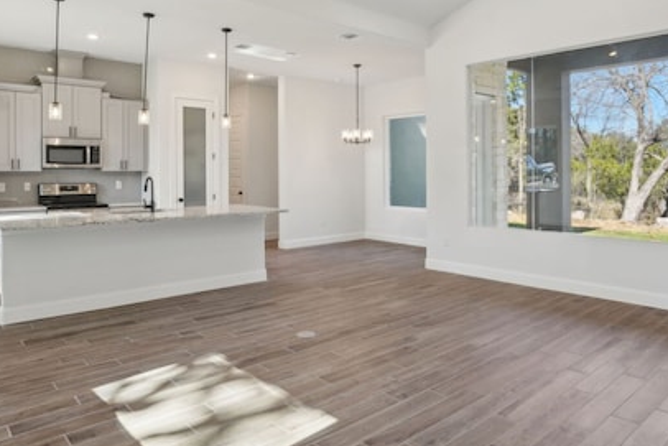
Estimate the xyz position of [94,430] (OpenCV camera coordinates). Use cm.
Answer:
(-124, 107, 281)

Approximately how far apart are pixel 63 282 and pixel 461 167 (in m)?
4.60

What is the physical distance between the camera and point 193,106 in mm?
7818

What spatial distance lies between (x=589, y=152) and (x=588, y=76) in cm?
83

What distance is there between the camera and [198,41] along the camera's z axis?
6469 mm

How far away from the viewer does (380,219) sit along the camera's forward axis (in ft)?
32.1

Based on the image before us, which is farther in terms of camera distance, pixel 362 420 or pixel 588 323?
pixel 588 323

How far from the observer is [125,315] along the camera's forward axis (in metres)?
4.95

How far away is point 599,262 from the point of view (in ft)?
17.2

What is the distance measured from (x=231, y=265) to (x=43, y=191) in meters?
3.13

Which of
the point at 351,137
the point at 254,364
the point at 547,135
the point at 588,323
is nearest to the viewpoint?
the point at 254,364

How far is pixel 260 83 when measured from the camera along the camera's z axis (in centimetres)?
946

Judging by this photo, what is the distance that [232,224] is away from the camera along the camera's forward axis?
5989 mm

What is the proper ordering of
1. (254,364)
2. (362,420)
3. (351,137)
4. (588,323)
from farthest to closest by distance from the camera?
(351,137), (588,323), (254,364), (362,420)

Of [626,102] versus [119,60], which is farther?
[119,60]

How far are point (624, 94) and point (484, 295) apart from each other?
8.47 ft

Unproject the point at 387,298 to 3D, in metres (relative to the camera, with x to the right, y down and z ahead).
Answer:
(0.58, 0.78, 5.38)

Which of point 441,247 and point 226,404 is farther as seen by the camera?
point 441,247

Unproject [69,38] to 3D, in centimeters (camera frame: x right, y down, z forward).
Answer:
(-334, -236, 636)

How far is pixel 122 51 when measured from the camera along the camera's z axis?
7.03 metres

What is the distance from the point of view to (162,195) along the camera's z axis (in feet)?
25.0

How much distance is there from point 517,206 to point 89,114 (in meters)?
5.95

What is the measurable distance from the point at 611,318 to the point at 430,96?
11.6 ft
